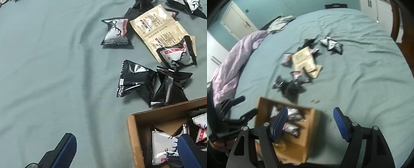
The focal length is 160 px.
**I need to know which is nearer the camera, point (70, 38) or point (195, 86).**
point (195, 86)

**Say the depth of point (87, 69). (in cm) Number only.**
27.4

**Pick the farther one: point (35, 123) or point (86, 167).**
point (35, 123)

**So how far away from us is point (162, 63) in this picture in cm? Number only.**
25.0

